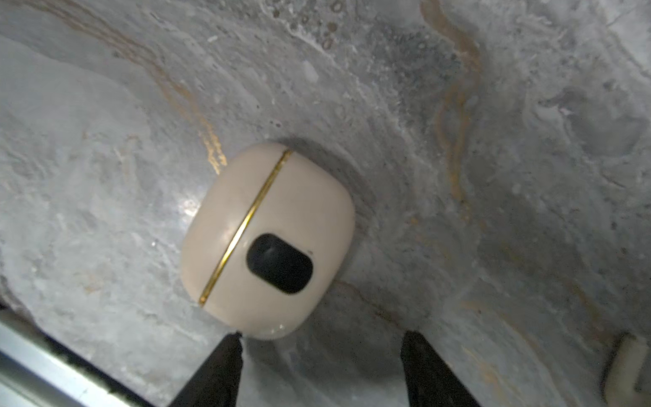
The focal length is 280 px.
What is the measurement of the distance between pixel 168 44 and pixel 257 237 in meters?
0.072

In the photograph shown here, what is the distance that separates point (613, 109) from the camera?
0.097 m

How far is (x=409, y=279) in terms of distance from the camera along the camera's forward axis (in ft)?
0.340

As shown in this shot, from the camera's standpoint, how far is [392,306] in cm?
10.5

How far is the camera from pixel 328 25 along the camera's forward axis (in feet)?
0.307

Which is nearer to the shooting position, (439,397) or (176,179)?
(439,397)

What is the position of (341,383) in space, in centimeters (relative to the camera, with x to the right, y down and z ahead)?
(0.6, 6.3, 10.8)

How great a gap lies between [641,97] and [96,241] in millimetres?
198

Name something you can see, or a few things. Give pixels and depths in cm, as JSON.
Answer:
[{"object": "cream earbud", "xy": [636, 398], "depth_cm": 10.2}, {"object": "closed cream case", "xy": [268, 241], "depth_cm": 8.0}]

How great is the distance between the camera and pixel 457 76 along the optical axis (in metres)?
0.096

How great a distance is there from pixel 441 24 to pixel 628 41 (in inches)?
2.51

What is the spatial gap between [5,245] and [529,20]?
0.658ft

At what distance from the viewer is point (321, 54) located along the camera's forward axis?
95 mm

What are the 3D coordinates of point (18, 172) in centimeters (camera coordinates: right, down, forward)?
(-11.1, -1.1, 10.0)

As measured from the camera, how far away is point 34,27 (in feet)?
0.308

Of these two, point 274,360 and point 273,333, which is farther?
point 274,360

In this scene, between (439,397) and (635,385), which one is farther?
(635,385)

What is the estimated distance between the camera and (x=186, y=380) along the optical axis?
0.109 m
